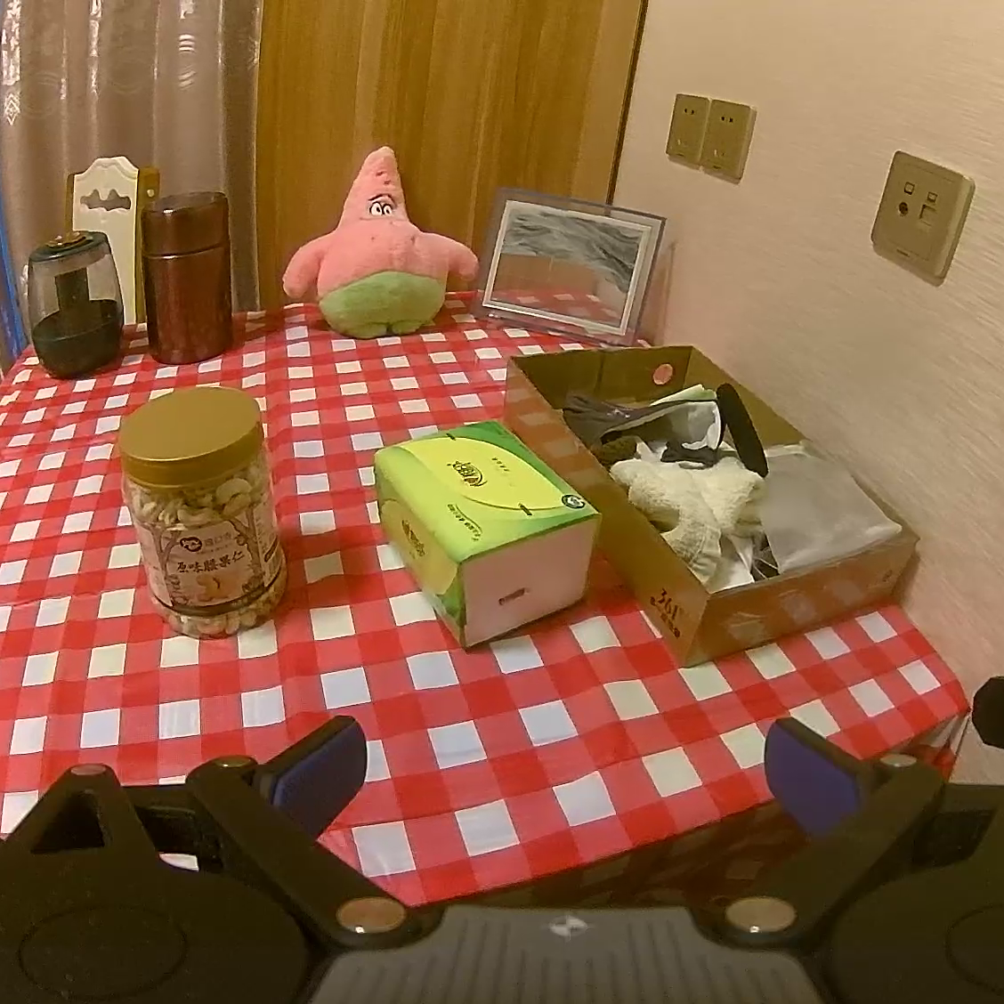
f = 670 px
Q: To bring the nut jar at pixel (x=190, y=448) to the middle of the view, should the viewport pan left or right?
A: left
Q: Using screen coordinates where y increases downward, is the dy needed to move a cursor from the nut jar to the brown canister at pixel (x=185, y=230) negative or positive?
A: negative
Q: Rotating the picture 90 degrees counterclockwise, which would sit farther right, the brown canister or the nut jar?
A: the nut jar
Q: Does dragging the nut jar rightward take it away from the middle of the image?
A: no
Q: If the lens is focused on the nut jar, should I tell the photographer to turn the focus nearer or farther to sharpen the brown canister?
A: farther
